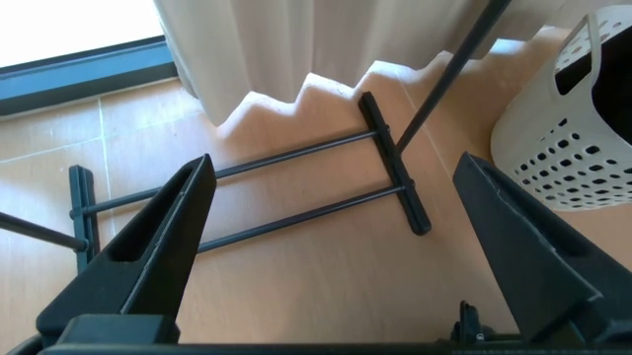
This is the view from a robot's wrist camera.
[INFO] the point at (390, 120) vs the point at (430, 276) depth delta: 0.157 m
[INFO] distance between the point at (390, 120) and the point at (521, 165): 0.340 m
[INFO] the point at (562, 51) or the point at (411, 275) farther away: The point at (411, 275)
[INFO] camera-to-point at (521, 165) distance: 0.764 m
